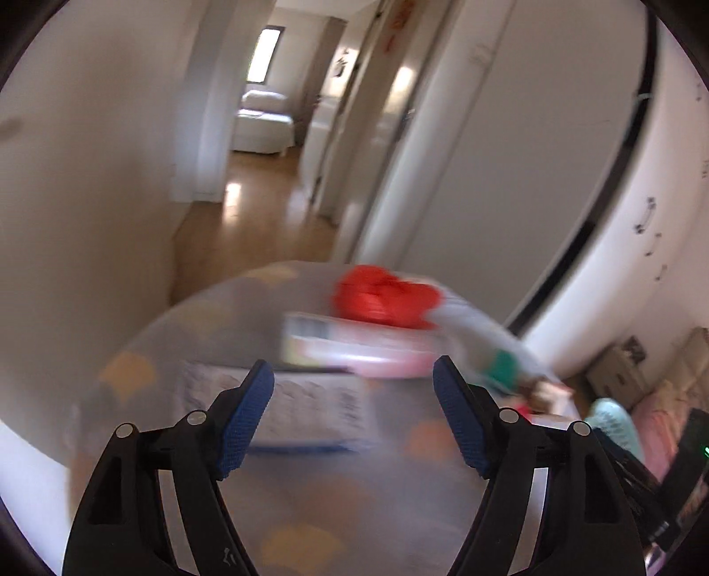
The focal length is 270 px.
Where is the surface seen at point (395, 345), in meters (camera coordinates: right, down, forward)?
(0.033, 0.042, 0.216)

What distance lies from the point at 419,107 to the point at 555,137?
1.422 feet

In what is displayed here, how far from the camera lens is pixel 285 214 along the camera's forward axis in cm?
208.4

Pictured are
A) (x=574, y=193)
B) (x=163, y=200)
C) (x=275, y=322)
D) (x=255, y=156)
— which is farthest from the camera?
(x=255, y=156)

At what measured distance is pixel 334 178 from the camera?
1.999 meters

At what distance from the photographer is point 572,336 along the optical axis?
843 millimetres

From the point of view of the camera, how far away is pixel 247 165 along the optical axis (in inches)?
105.98

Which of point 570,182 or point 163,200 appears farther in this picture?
point 163,200

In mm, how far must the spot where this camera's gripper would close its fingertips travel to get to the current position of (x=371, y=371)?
93

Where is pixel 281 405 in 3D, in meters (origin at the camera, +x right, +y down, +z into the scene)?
(-0.045, 0.069, 0.153)

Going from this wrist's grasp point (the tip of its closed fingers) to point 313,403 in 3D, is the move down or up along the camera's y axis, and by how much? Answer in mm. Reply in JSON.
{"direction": "down", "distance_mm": 35}

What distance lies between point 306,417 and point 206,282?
136.8cm

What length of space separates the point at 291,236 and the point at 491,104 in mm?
1517

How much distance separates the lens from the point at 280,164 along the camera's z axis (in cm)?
299.5

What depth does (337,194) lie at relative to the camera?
2.095m

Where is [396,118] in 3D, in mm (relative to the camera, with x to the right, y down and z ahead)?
(144, -592, 783)

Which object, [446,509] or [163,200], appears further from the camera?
[163,200]

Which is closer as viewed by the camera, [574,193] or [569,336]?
[574,193]

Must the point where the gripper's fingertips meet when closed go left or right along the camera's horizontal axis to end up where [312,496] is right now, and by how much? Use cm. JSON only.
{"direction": "left", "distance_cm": 2.8}

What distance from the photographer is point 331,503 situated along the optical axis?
0.143m

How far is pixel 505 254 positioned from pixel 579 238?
22.0 centimetres

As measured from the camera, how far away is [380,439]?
0.629ft

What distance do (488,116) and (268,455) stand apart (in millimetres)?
970

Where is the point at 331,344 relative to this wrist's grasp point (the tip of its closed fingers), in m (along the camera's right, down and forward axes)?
(-0.016, 0.003, 0.066)

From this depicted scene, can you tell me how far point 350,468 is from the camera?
0.548ft

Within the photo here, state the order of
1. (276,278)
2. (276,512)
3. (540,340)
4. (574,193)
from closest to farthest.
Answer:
(276,512) → (276,278) → (574,193) → (540,340)

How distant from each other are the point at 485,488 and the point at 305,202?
2474 mm
